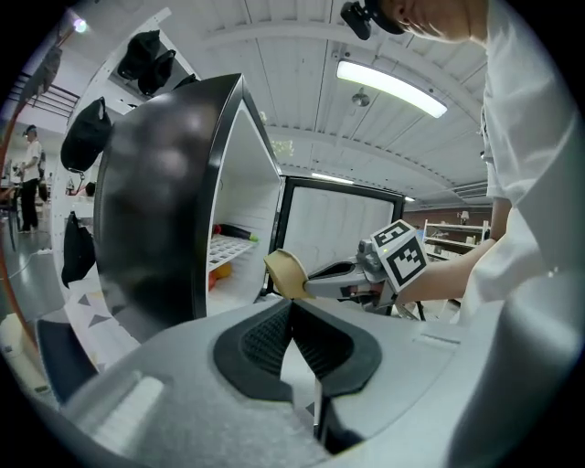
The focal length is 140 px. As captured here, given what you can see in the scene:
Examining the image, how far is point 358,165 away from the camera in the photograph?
3.363 meters

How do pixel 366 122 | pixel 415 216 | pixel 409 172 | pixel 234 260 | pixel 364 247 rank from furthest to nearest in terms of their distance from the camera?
1. pixel 415 216
2. pixel 409 172
3. pixel 366 122
4. pixel 234 260
5. pixel 364 247

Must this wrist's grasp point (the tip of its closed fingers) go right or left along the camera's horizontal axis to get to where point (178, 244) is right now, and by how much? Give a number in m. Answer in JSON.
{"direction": "left", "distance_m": 0.120}

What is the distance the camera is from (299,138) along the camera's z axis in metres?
2.499

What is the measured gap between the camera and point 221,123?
0.352 feet

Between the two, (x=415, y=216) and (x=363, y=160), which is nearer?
(x=363, y=160)

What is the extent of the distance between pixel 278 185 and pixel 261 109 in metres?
2.558

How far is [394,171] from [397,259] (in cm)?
414.7

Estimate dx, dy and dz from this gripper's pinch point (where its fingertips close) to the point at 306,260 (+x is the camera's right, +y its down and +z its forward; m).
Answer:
(0.044, 0.047, 0.373)

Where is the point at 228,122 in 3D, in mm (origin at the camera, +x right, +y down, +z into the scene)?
(-66, -115, 116)

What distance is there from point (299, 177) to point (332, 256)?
30.2 centimetres

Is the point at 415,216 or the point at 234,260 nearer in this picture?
the point at 234,260

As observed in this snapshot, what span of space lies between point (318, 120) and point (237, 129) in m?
2.680

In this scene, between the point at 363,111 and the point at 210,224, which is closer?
the point at 210,224

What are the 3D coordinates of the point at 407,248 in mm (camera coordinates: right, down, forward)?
(147, 21, 146)

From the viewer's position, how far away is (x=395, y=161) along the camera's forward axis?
2.405 m

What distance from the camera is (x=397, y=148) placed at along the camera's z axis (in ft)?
7.067

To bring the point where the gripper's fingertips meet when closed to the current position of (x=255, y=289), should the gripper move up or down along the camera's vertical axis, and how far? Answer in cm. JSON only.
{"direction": "down", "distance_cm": 16.2}

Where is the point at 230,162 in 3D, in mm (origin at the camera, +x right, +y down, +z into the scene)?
(-165, -188, 331)

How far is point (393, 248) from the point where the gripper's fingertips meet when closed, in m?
0.129

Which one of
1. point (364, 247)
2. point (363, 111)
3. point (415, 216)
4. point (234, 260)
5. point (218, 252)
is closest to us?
point (364, 247)

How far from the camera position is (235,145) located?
0.779 feet

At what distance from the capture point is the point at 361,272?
0.192 metres

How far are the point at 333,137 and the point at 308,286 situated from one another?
306.2cm

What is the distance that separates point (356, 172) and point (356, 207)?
13.690 feet

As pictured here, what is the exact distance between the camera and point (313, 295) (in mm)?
214

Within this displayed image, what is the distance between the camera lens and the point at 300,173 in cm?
427.1
